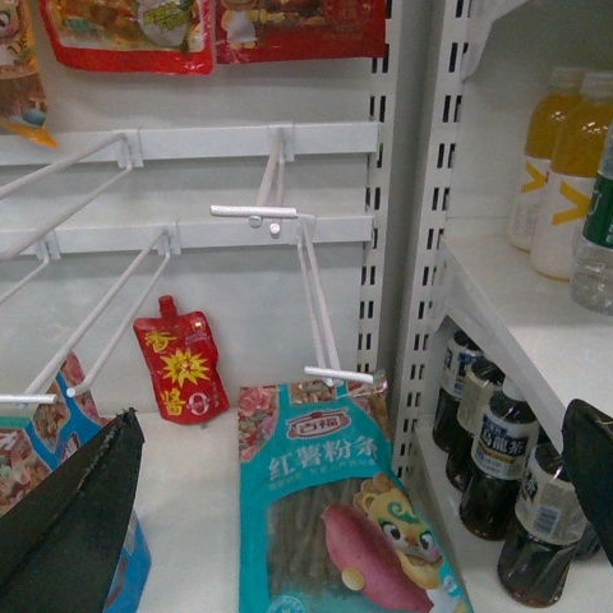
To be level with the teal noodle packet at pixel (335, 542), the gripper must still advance 22.3 centimeters.
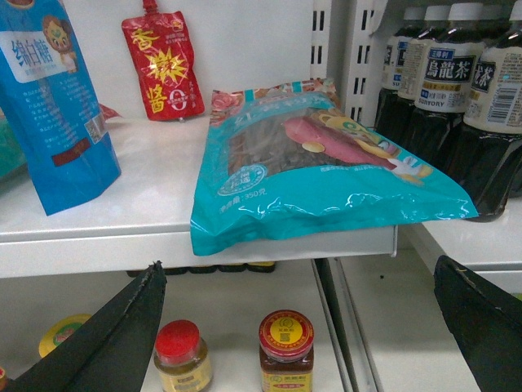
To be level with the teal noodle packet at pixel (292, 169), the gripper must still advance 16.1 centimeters.
